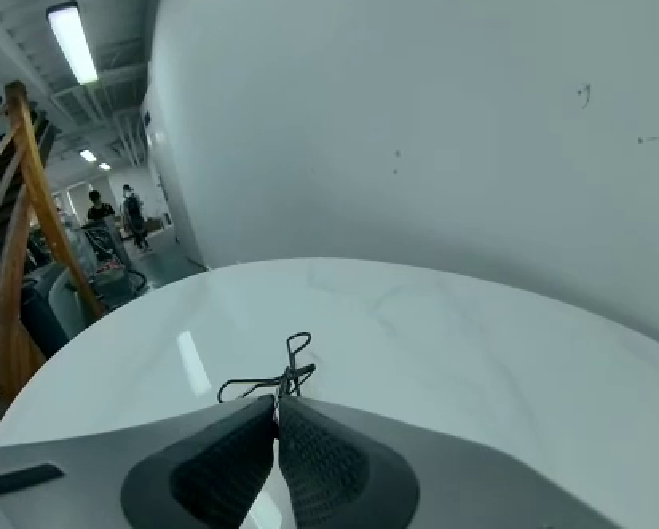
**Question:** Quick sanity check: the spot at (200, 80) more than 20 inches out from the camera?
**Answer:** yes

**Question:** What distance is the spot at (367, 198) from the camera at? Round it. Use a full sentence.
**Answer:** The depth of the spot at (367, 198) is 18 inches.

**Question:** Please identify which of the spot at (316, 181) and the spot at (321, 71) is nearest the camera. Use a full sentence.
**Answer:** Between the spot at (321, 71) and the spot at (316, 181), the nearer to the camera turns out to be the spot at (321, 71).

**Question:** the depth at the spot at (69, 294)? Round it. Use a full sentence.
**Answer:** The spot at (69, 294) lies at roughly 45 inches from the camera.

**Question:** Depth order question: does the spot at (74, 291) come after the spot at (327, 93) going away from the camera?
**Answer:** yes

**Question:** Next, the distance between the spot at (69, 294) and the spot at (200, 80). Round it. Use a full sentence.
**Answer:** distance from the spot at (69, 294) to the spot at (200, 80) is roughly 69 inches

